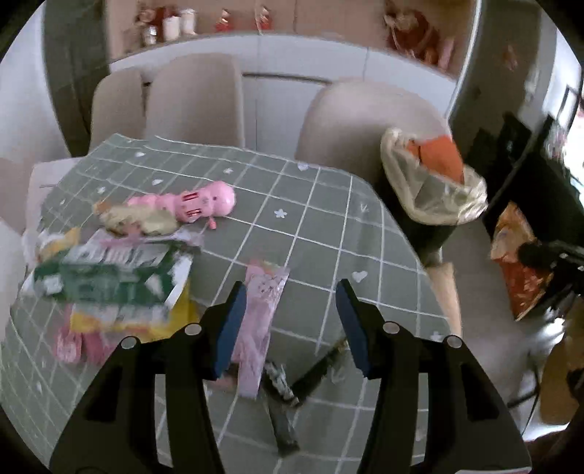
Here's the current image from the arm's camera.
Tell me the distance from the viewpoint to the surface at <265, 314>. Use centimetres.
~17.0 cm.
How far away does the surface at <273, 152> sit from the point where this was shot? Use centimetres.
~101.9 cm.
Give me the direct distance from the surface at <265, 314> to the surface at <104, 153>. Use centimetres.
~45.5 cm.
